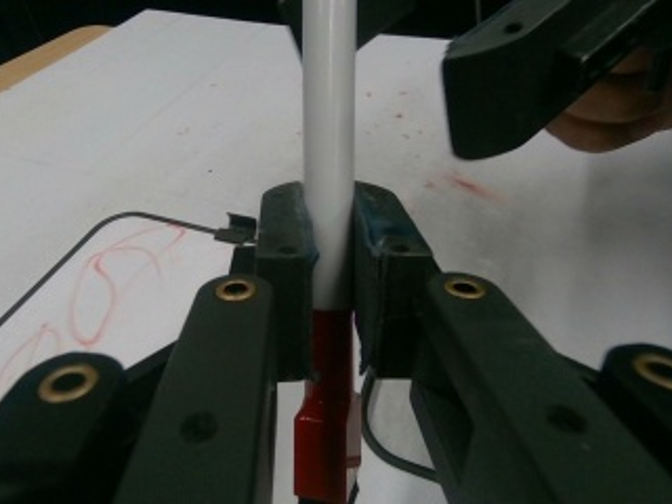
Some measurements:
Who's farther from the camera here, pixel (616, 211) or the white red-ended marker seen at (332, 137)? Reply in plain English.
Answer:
Of the pair pixel (616, 211) and the white red-ended marker seen at (332, 137), the one farther out is pixel (616, 211).
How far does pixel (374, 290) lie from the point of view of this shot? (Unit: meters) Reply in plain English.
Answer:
Pixel (374, 290) lies at roughly 0.083 m from the camera.
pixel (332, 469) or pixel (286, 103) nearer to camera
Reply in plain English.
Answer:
Out of pixel (332, 469) and pixel (286, 103), closest to the camera is pixel (332, 469).
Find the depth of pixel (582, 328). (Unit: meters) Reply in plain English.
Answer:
From the lens, pixel (582, 328) is about 0.198 m away.
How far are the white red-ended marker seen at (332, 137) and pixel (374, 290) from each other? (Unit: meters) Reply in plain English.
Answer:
The direct distance between the white red-ended marker seen at (332, 137) and pixel (374, 290) works out to 0.031 m.
